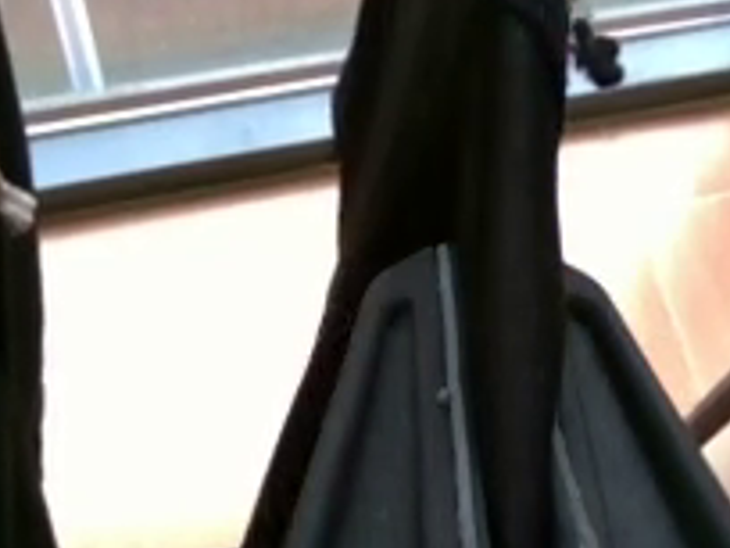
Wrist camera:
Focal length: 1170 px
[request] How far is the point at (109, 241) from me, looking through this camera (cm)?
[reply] 135.2 centimeters.
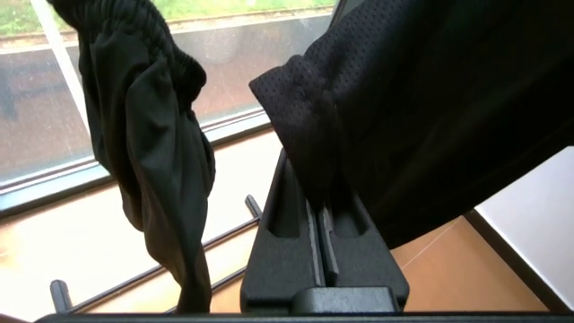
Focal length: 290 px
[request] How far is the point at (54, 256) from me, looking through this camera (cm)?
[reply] 103.9 centimeters.
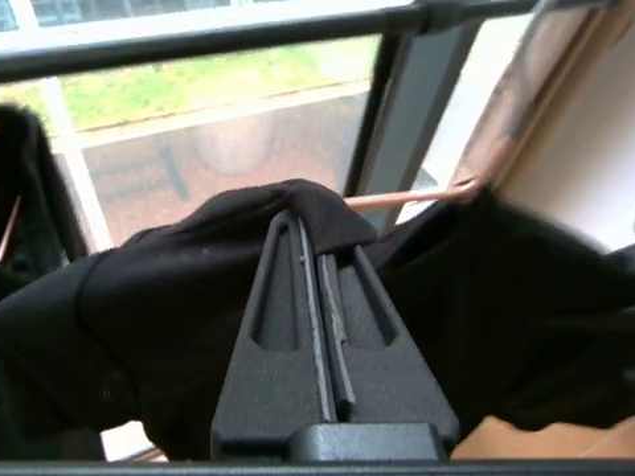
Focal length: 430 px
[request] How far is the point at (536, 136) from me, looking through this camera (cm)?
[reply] 143.8 centimeters.
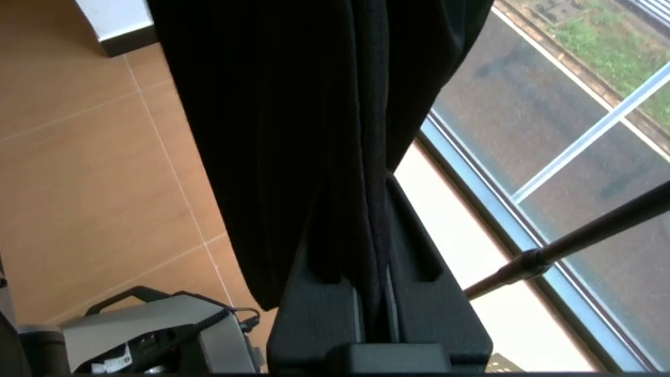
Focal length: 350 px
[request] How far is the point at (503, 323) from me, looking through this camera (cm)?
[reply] 117.1 centimeters.
